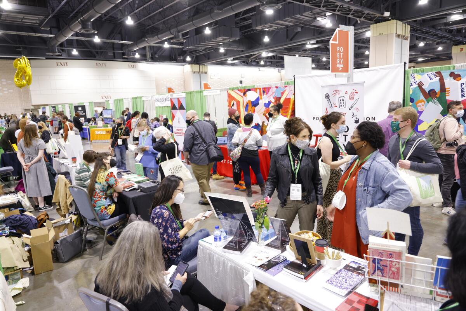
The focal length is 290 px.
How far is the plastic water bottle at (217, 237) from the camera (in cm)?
207.0
